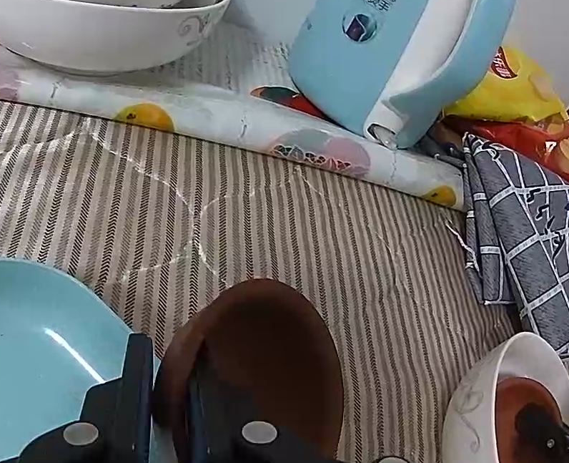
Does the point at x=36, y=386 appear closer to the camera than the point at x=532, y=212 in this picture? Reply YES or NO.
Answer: YES
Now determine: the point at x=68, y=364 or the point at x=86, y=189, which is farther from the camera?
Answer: point at x=86, y=189
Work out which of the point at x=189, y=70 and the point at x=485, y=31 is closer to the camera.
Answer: point at x=485, y=31
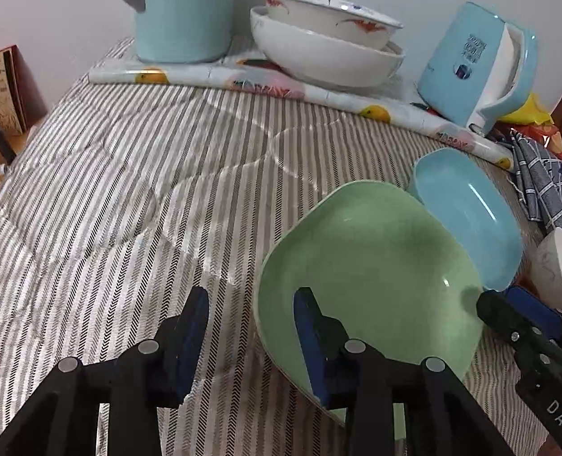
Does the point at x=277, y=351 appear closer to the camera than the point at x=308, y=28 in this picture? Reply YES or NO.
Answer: YES
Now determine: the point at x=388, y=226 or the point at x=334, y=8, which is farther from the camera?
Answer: point at x=334, y=8
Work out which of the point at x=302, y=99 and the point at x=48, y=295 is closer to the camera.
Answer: point at x=48, y=295
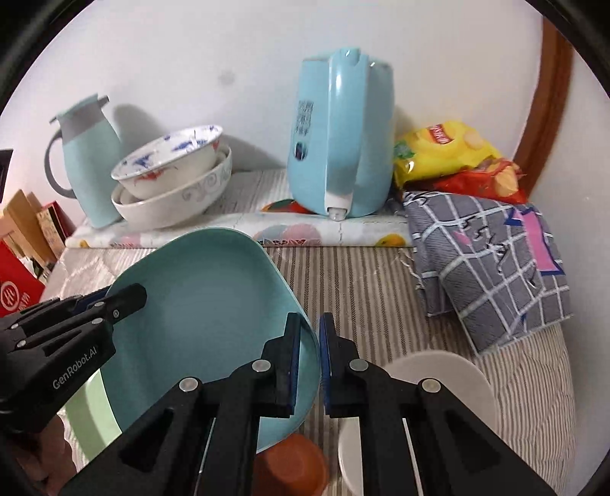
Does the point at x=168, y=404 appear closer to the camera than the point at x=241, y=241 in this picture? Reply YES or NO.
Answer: YES
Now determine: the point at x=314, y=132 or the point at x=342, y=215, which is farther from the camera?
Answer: point at x=342, y=215
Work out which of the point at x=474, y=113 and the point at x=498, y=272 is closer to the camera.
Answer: point at x=498, y=272
